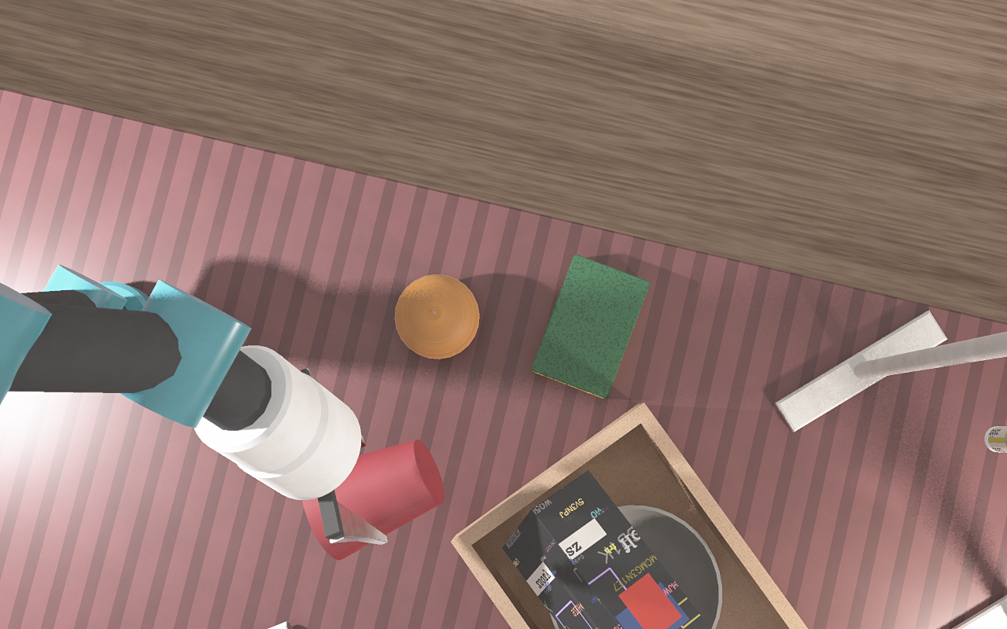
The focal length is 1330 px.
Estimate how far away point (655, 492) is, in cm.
118.8
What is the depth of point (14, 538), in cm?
120.0
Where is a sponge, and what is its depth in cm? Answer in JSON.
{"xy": [590, 326], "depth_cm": 117.8}
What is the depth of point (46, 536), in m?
1.20
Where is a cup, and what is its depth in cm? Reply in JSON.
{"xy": [383, 492], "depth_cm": 98.8}
